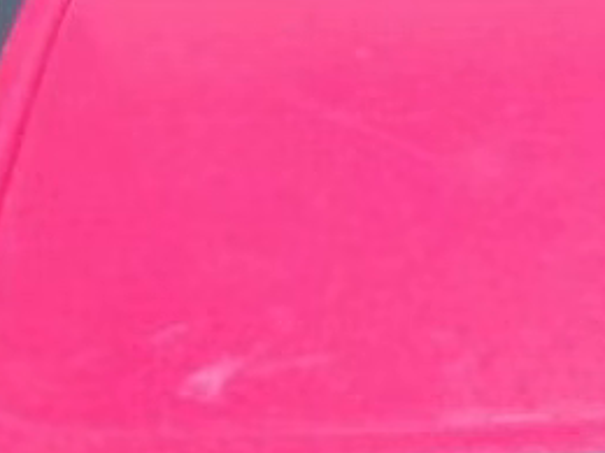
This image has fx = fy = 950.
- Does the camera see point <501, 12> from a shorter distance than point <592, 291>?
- no
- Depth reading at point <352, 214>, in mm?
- 62 millimeters
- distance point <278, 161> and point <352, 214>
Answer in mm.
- 7 millimeters
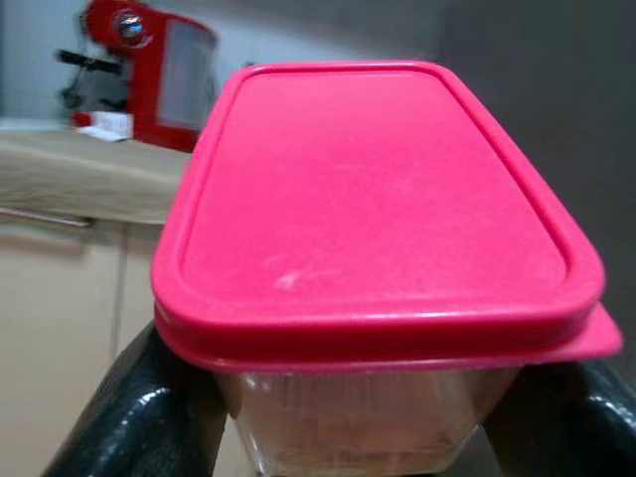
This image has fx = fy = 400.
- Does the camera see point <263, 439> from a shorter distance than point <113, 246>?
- yes
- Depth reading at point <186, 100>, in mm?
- 847 millimeters
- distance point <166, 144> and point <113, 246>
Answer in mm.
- 353 millimeters
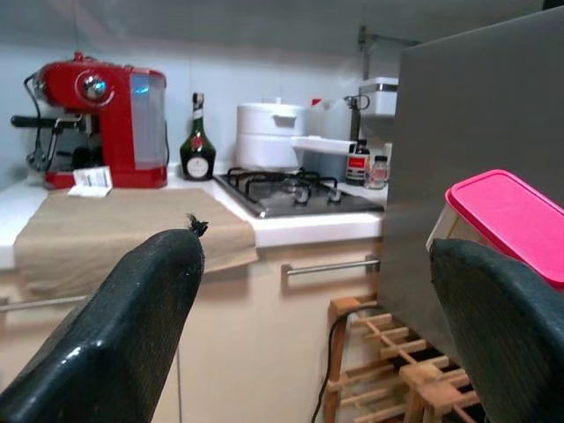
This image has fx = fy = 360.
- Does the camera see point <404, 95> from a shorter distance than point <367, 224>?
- yes
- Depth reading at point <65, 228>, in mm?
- 524 millimeters
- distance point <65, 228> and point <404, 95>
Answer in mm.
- 563 millimeters
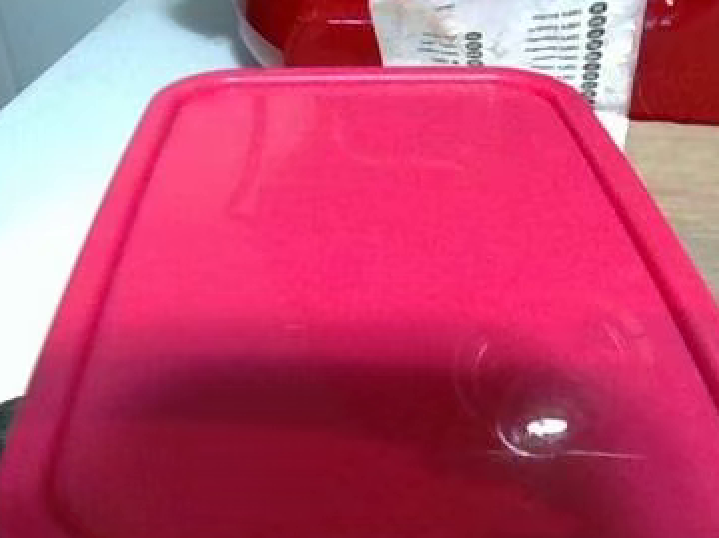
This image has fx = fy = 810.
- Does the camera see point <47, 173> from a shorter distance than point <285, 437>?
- no
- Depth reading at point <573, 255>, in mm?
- 79 millimeters
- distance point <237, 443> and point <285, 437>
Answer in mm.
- 4 millimeters
